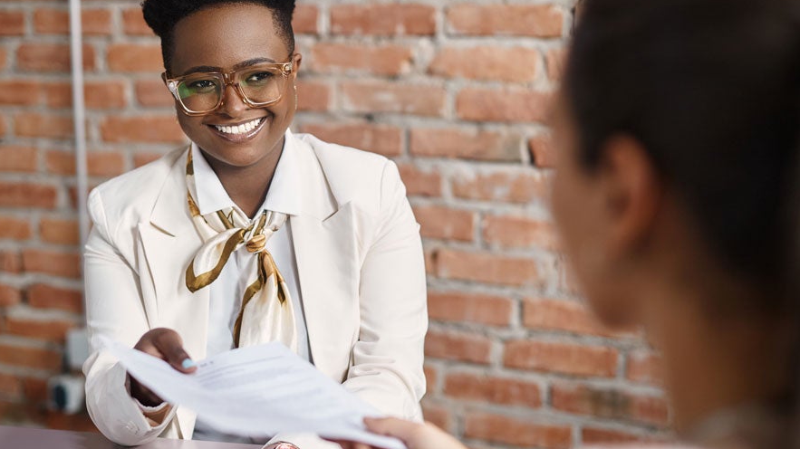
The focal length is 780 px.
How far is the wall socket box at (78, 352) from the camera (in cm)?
201.6
